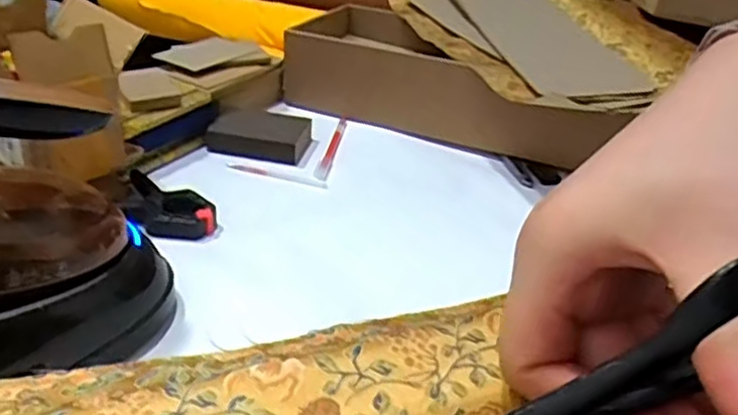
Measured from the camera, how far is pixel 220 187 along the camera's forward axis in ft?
2.238

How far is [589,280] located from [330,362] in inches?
3.51

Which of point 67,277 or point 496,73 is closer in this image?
point 67,277

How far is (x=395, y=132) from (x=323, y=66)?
4.55 inches

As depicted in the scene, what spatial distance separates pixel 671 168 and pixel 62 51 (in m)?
0.477

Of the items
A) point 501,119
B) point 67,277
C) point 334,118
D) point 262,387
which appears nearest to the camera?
point 262,387

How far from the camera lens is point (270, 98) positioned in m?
0.862

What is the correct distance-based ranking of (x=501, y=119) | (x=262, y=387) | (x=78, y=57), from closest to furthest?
1. (x=262, y=387)
2. (x=78, y=57)
3. (x=501, y=119)

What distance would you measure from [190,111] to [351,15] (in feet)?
1.021

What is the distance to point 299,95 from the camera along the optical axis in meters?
0.851

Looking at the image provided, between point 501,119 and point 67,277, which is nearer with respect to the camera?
point 67,277

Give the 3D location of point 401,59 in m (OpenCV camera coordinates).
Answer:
(0.035, -0.158, 0.752)

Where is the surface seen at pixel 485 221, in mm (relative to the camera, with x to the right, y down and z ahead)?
(107, 13, 647)

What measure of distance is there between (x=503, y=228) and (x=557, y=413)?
1.507 ft

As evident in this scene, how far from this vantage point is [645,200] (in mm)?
205

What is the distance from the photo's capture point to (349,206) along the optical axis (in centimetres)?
67.9

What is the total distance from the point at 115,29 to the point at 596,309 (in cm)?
48.4

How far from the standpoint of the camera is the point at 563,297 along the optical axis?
0.213 metres

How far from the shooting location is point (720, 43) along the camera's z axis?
0.776 ft

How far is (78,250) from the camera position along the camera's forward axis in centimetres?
45.7

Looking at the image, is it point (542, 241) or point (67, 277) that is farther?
point (67, 277)

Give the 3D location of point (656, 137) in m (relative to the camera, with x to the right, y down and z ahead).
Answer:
(0.088, -0.021, 0.215)

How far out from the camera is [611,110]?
2.030 ft
